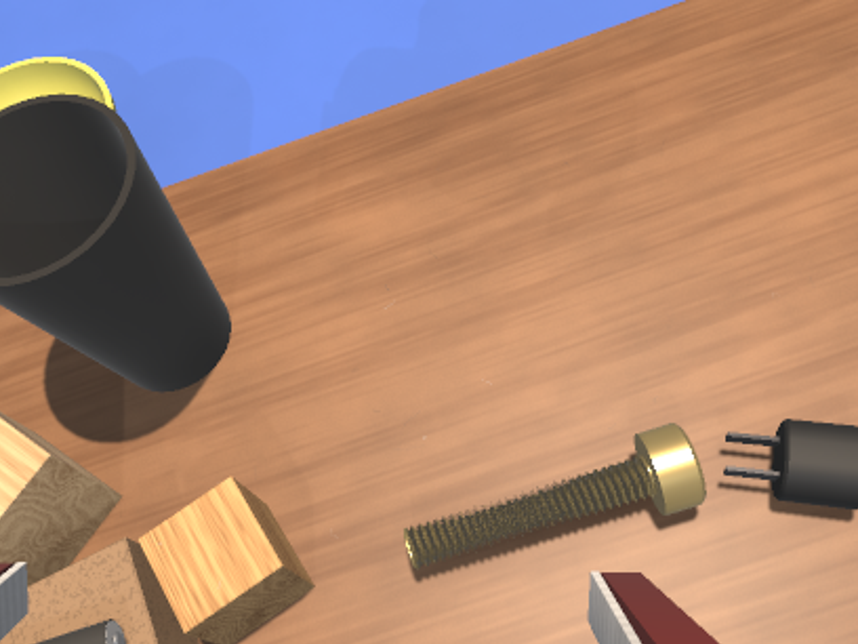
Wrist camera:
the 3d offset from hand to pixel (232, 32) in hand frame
Left: 77 millimeters, up: 165 millimeters, forward: 358 millimeters.
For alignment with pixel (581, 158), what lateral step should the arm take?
Right: 93 millimeters.
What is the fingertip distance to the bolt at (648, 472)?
Roughly 193 millimeters.
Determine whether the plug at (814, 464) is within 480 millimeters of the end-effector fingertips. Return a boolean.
True
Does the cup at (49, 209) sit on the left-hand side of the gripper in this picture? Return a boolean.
True
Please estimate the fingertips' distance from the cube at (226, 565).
Roughly 173 millimeters.
